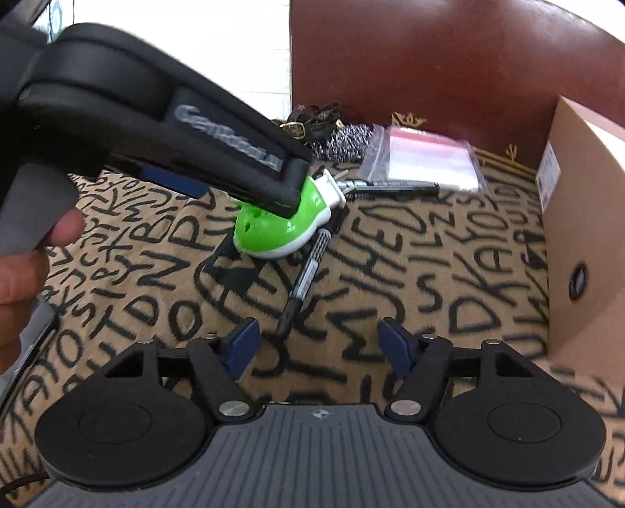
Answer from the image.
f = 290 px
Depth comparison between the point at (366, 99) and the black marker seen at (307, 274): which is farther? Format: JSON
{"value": "point at (366, 99)"}
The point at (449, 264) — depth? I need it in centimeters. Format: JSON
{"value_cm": 19.7}
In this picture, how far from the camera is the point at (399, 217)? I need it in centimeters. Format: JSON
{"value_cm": 23.2}
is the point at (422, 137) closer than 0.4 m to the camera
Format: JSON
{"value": true}
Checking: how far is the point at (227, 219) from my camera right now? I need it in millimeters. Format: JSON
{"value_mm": 234}
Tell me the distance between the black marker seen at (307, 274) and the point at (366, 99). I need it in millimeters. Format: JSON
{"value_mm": 282}
